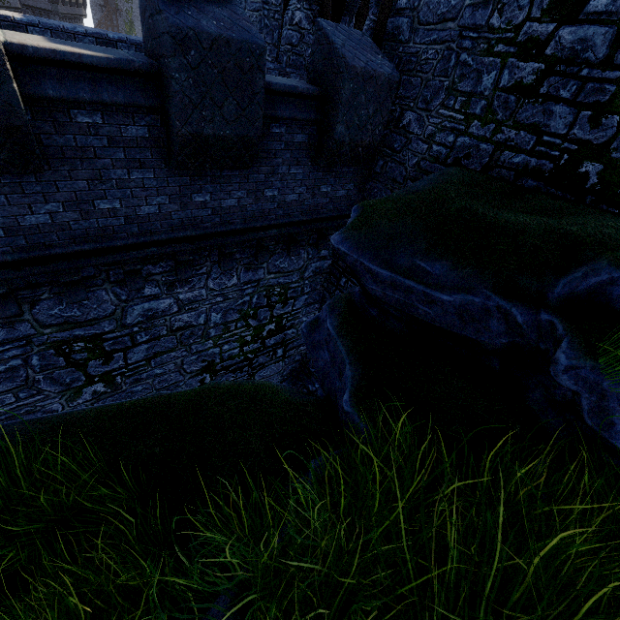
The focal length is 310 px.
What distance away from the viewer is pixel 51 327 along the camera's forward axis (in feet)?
19.9

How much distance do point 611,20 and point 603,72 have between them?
0.58 meters

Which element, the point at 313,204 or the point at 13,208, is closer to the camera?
the point at 13,208

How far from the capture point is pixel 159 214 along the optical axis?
5457 millimetres

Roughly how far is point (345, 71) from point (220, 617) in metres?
7.12

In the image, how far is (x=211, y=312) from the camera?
27.3 ft

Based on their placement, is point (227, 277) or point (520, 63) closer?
point (520, 63)

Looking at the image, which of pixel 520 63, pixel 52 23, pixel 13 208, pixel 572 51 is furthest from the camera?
pixel 52 23

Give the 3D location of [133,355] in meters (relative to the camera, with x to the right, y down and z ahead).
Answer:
(-4.36, 1.11, 7.65)

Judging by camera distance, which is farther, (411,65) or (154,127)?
(411,65)

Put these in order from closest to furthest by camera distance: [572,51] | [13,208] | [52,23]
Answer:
1. [13,208]
2. [572,51]
3. [52,23]

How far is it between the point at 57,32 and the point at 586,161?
32.3 ft

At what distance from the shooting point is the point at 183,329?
26.7 ft

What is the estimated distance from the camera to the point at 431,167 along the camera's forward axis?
6648 millimetres

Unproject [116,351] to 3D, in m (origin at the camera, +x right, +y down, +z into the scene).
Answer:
(-4.55, 0.97, 7.29)

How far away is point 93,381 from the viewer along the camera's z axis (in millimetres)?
7426

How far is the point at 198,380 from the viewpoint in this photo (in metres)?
9.78

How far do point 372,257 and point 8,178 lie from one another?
194 inches

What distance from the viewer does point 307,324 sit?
17.6 ft

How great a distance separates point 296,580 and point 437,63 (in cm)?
803

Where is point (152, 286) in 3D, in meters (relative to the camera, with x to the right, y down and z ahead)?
(-3.46, -0.52, 6.81)

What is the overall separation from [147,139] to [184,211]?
50.6 inches

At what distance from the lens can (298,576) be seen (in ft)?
6.02
